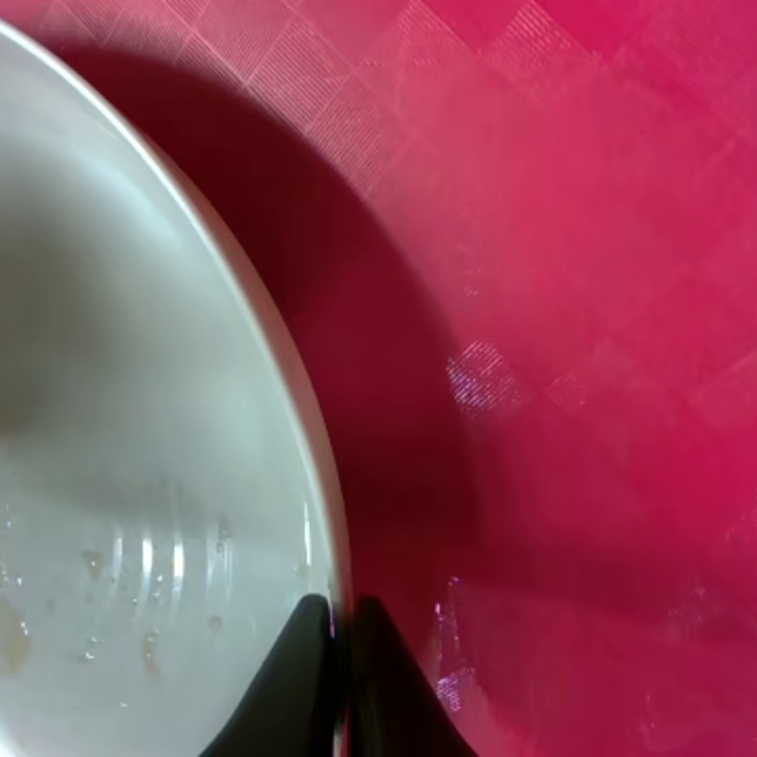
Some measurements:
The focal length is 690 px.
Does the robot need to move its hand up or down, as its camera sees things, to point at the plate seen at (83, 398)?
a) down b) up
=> b
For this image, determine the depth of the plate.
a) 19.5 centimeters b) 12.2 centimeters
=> b
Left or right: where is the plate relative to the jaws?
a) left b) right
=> a
